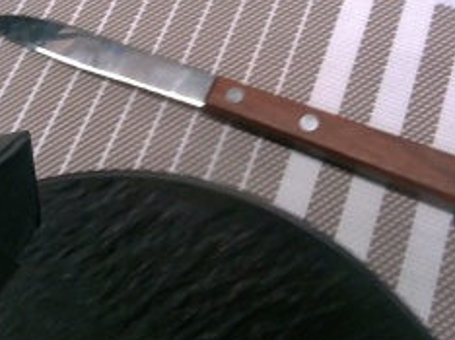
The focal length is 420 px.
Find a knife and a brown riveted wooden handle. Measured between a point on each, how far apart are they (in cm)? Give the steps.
Knife: pixel (387, 158), depth ≈ 13.7 cm
Brown riveted wooden handle: pixel (419, 170), depth ≈ 13.5 cm
Offset in the image plane ≈ 1.0 cm
Depth offset = 13.7 − 13.5 = 0.2 cm
Straight-line distance = √(offset in the image plane² + depth offset²) = √(1.0² + 0.2²) = 1.0 cm
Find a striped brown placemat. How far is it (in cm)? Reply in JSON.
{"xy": [393, 59], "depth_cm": 15.8}
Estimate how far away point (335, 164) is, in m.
0.148
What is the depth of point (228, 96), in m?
0.148
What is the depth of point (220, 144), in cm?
15.3
